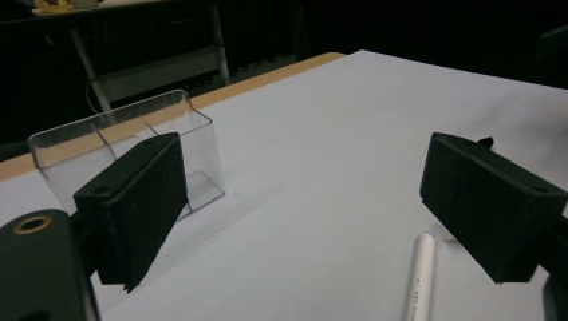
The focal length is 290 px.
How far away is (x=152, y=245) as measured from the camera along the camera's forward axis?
7.8 centimetres

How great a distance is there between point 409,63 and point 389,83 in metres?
0.13

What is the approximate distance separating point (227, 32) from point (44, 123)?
1472 mm

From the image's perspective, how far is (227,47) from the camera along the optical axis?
2.47 meters

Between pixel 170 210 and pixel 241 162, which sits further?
pixel 241 162

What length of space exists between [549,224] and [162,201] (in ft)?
0.32

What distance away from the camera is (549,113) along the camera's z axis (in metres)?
0.42

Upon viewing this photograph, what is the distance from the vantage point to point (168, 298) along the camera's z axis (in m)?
0.22

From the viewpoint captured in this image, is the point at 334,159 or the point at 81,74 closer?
the point at 334,159

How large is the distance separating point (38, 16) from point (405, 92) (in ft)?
3.47

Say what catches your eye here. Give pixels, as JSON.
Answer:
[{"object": "clear organizer", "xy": [126, 142]}]

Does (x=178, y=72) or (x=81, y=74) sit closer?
(x=81, y=74)

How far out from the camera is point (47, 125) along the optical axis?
1535mm

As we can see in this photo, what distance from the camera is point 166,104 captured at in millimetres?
281

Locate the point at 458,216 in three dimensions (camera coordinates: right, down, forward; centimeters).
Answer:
(5.1, 1.6, 8.4)

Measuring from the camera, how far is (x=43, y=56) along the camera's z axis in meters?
1.38

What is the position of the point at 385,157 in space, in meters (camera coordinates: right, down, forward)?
(0.122, -0.005, 0.351)

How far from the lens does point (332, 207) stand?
0.941ft
